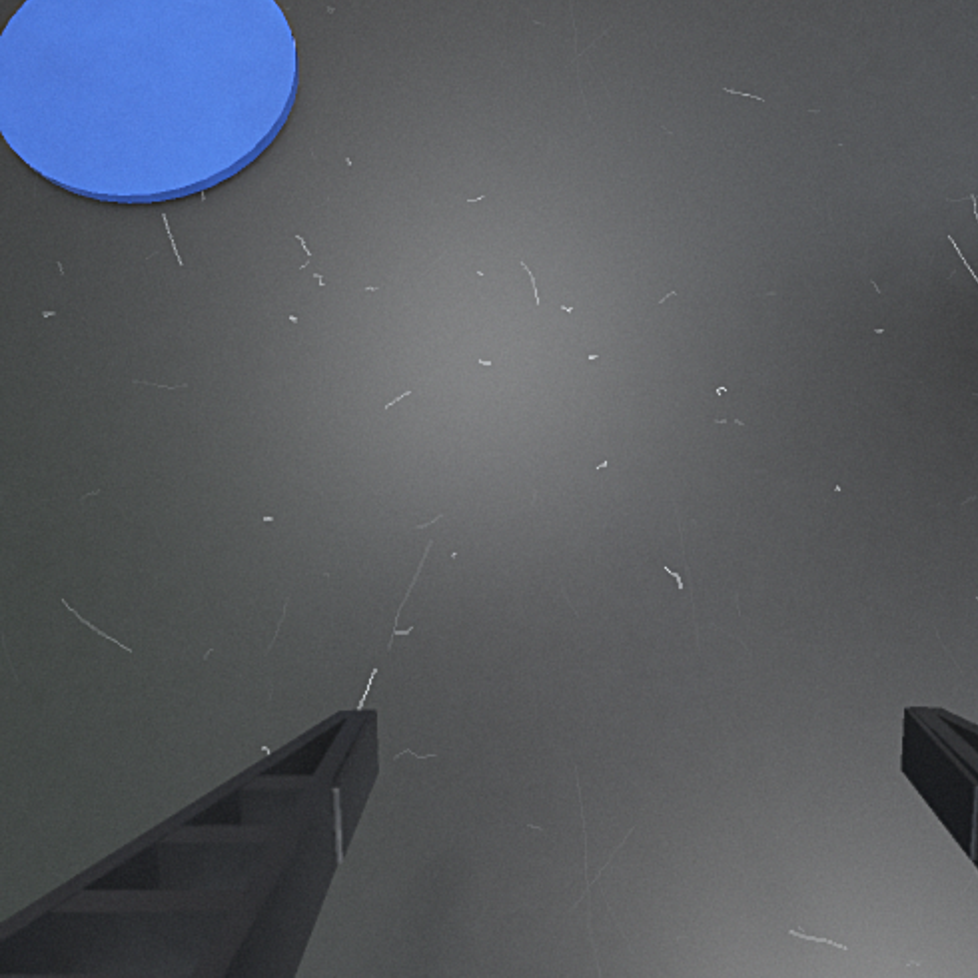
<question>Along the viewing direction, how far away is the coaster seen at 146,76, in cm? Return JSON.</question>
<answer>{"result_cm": 22.4}</answer>
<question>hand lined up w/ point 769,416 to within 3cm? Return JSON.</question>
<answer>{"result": false}</answer>
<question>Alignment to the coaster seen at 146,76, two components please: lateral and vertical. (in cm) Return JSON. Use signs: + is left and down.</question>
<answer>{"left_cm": 13.6, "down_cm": -12.8}</answer>
